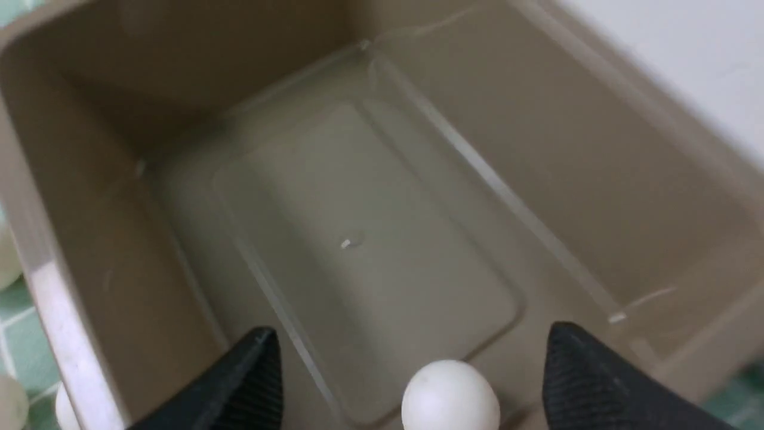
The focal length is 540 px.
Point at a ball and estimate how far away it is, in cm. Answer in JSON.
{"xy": [449, 398], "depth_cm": 20.5}
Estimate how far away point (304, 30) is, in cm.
32.3
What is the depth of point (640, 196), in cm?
21.7
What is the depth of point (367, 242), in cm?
28.3
